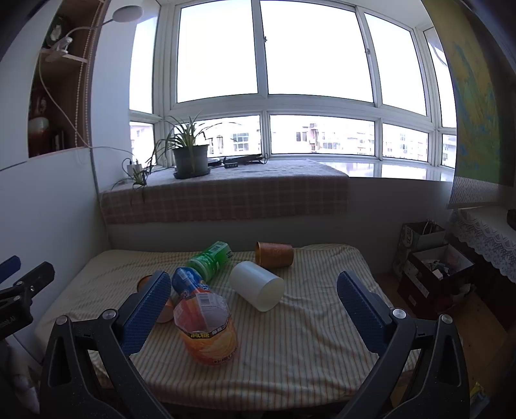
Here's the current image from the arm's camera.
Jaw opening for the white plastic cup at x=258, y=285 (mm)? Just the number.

66

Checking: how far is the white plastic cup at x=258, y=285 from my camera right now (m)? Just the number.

0.325

